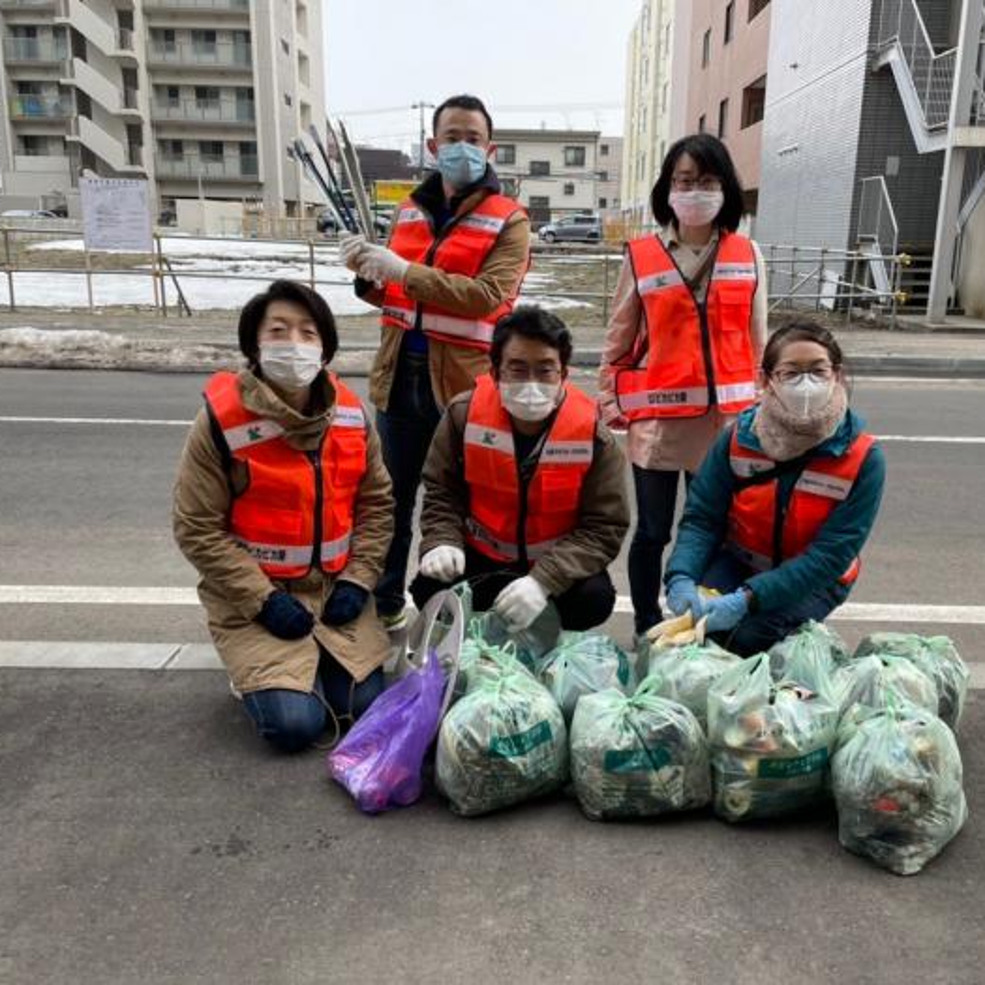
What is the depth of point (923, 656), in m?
3.12
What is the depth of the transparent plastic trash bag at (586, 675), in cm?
302.9
